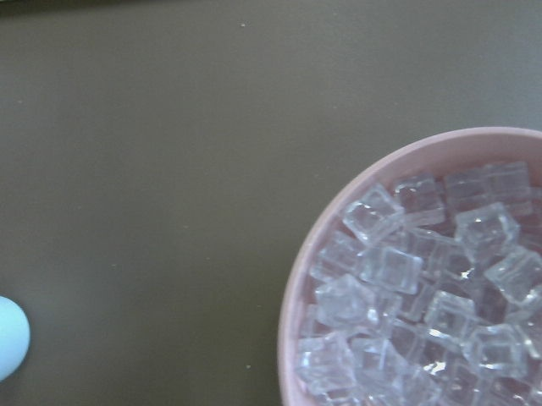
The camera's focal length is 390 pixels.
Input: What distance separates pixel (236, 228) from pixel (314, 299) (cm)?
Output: roughly 9.1 centimeters
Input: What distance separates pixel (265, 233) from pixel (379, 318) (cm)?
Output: roughly 10.1 centimeters
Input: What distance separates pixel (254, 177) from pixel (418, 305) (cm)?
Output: roughly 13.7 centimeters
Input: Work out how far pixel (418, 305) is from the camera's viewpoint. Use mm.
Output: It's roughly 221 millimeters from the lens.
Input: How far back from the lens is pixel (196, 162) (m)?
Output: I'd estimate 0.286 meters.
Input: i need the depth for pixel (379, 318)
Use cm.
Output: Roughly 20.7 centimeters from the viewpoint.
